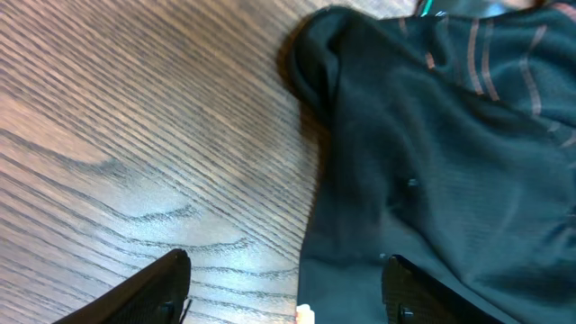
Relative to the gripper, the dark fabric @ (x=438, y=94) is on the right.
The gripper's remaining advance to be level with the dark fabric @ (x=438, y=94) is 4.4 cm.
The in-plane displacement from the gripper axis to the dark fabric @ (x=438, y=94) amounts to 6.0 cm to the right and 4.6 cm up.
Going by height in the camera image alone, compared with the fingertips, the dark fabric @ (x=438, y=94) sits higher.
